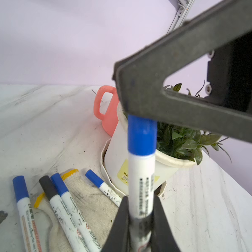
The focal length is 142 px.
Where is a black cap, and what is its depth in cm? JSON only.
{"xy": [48, 185], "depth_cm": 21.0}
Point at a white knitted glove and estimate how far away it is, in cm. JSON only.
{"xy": [94, 207], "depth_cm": 23.3}
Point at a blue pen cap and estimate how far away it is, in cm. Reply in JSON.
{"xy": [141, 134], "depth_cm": 5.6}
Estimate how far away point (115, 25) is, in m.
0.431
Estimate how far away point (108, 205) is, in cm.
24.2
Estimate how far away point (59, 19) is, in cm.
32.7
